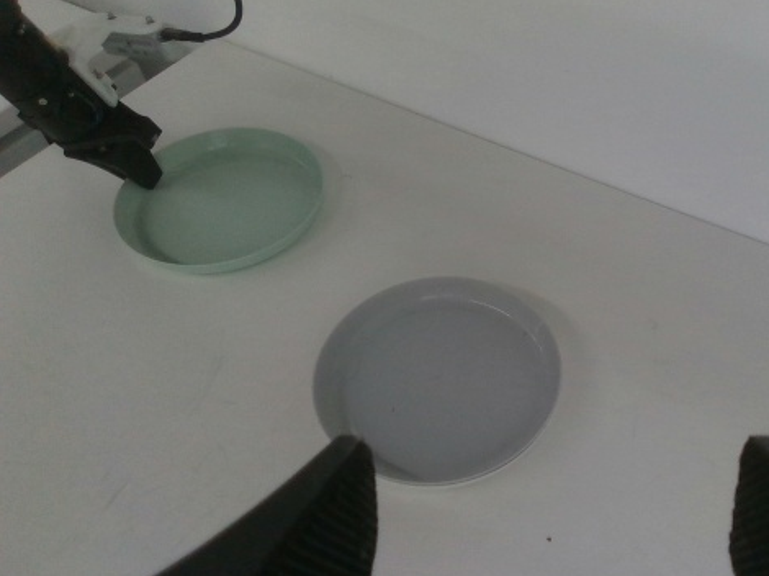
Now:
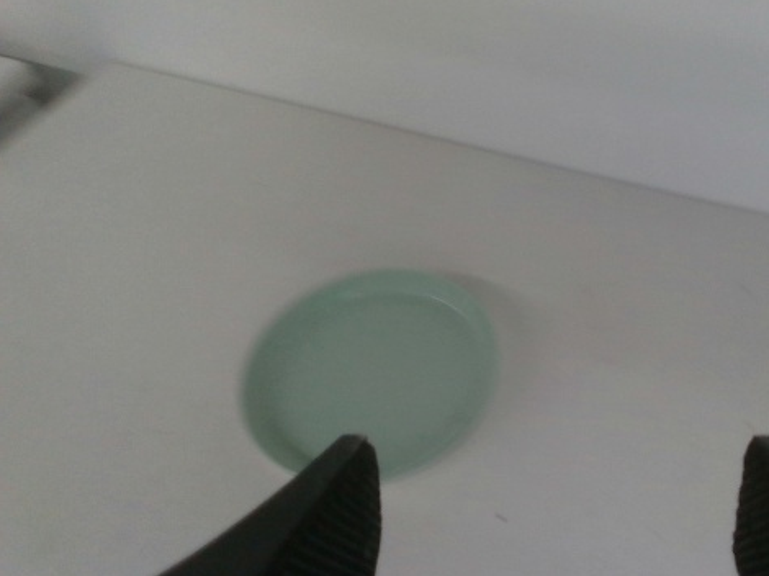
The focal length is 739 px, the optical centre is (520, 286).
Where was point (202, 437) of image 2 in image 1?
[272, 415]
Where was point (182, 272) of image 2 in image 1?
[272, 255]
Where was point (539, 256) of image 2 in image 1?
[612, 286]
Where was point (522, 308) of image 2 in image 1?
[591, 335]
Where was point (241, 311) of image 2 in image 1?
[322, 300]
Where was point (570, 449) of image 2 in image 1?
[622, 481]
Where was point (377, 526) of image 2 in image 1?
on the gripper
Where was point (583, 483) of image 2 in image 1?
[632, 517]
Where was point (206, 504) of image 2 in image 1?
[270, 480]
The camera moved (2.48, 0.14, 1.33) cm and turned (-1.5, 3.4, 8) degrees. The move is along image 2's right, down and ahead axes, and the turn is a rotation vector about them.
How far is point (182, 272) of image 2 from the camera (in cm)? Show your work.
Match in image 1: (272, 255)
Lens distortion: small
With the camera's turn undone = (272, 255) rotated by (1.5, -3.4, -8) degrees = (219, 273)
Shift in x = 219 - 182 = 37 px
Pixels from centre = 219 - 520 = -301 px
Depth = (focal length · move right - pixels from centre · move ahead) / shift = (739 · 2.48 - (-301) · 1.33) / 37 = (1832.72 - (-400.33)) / 37 = 2233.05 / 37 = 60.4 cm
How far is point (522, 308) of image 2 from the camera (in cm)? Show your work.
Match in image 1: (591, 335)
Lens distortion: small
With the camera's turn undone = (591, 335) rotated by (1.5, -3.4, -8) degrees = (552, 308)
Shift in x = 552 - 522 = 30 px
Pixels from centre = 552 - 520 = 32 px
Depth = (focal length · move right - pixels from centre · move ahead) / shift = (739 · 2.48 - 32 · 1.33) / 30 = (1832.72 - 42.56) / 30 = 1790.16 / 30 = 59.7 cm
